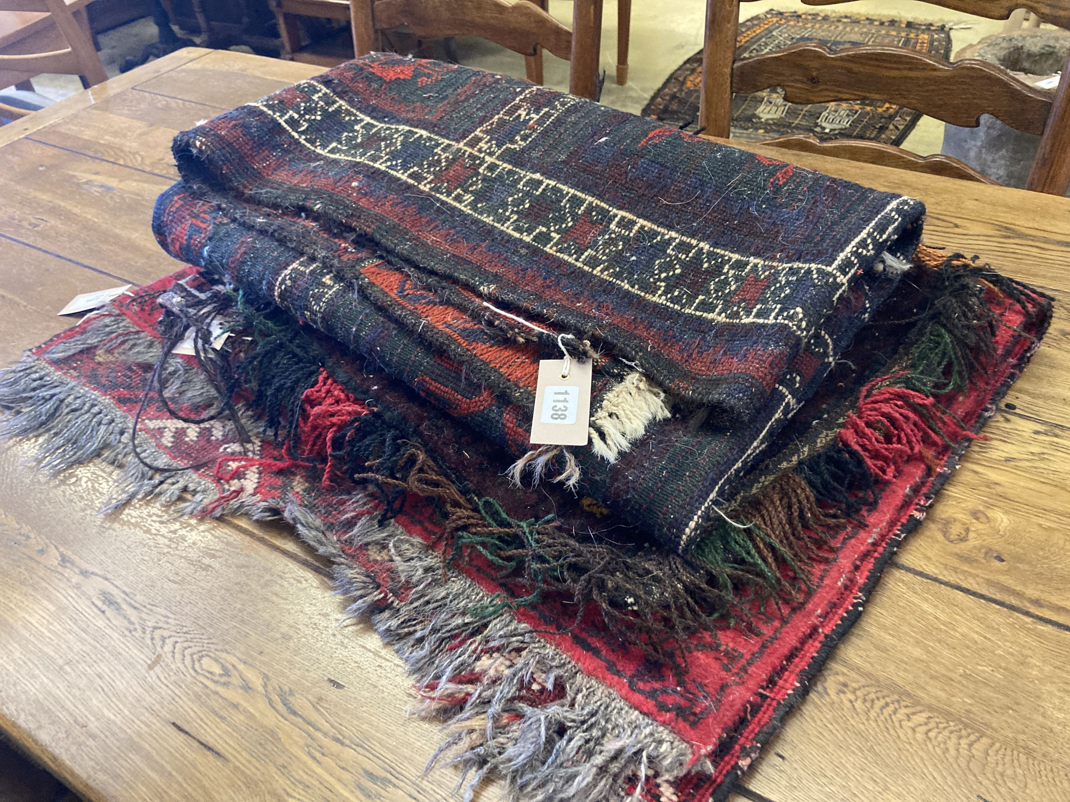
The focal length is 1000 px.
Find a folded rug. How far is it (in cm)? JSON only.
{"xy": [546, 264], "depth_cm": 90.6}
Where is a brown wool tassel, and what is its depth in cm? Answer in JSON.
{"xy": [790, 519], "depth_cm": 78.8}
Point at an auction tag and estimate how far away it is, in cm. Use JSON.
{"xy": [562, 403], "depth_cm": 77.9}
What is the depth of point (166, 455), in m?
0.921
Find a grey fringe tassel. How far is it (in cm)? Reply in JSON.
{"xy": [546, 466], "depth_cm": 78.6}
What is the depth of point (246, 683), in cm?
73.5
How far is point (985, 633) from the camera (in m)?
0.721
